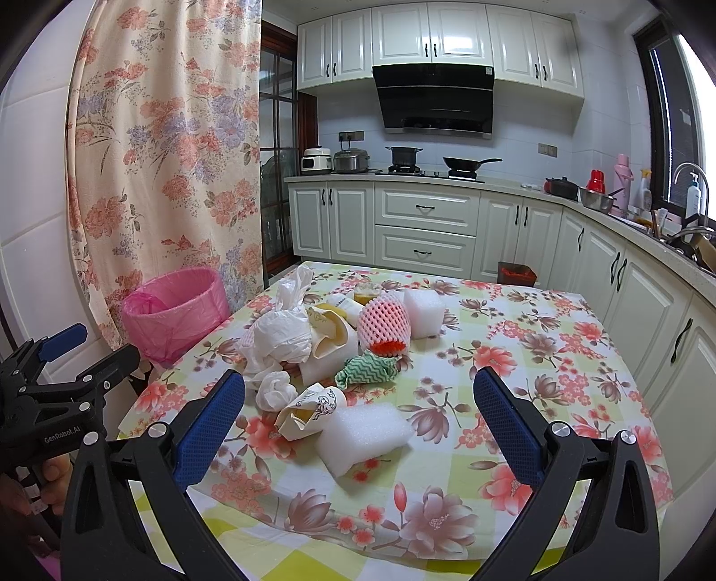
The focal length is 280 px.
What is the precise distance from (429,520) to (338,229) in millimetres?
2057

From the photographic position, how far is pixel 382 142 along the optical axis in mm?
2160

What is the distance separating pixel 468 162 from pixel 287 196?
5.124 feet

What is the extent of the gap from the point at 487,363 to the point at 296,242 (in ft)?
7.04

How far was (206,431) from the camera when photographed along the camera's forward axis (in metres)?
0.08

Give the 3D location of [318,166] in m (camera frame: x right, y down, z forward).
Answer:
(-0.340, -1.059, 2.082)

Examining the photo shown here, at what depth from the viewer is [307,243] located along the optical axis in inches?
89.71

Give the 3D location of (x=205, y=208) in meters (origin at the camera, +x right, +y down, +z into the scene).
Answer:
(-0.447, -0.254, 0.683)

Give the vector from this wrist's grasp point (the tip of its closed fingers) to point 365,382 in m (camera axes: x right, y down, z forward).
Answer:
(0.007, 0.082, 0.233)

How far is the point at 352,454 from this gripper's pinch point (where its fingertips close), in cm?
15.6

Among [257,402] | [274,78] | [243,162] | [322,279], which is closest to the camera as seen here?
[257,402]

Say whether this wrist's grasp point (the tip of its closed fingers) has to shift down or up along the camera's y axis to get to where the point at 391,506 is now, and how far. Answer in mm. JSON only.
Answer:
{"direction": "down", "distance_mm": 169}

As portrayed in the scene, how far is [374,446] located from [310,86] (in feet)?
8.29

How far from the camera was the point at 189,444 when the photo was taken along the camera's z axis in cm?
6.5

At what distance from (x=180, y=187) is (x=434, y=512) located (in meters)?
0.82

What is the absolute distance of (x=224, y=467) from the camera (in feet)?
0.79

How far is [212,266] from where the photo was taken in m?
0.72

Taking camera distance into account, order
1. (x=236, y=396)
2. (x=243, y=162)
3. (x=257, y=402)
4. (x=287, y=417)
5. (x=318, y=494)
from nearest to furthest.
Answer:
(x=236, y=396) → (x=318, y=494) → (x=287, y=417) → (x=257, y=402) → (x=243, y=162)

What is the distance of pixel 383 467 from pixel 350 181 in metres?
1.93

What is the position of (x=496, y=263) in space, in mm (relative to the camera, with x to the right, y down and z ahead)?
(931, -220, 1721)

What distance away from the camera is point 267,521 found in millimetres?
191

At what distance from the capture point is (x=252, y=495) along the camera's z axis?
21.7 centimetres

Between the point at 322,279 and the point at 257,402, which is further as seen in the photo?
the point at 322,279

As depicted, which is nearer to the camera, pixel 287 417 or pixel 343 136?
pixel 287 417

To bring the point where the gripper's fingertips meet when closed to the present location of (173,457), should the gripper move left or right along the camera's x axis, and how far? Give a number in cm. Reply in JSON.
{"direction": "left", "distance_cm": 5.8}

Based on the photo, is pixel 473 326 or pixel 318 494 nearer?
pixel 318 494

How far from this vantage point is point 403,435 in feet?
0.86
